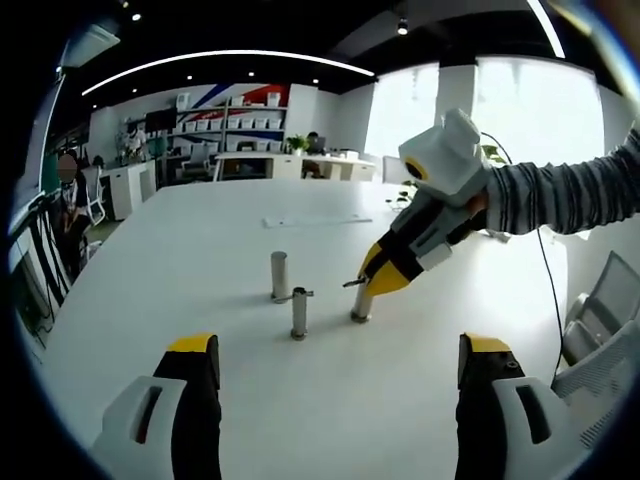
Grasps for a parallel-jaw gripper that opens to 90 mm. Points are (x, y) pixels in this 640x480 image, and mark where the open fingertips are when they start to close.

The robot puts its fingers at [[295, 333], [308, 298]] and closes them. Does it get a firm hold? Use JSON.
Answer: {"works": true}

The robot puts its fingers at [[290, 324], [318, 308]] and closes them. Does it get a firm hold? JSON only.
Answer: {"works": true}

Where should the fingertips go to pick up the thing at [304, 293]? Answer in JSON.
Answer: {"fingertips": [[272, 308], [331, 320]]}

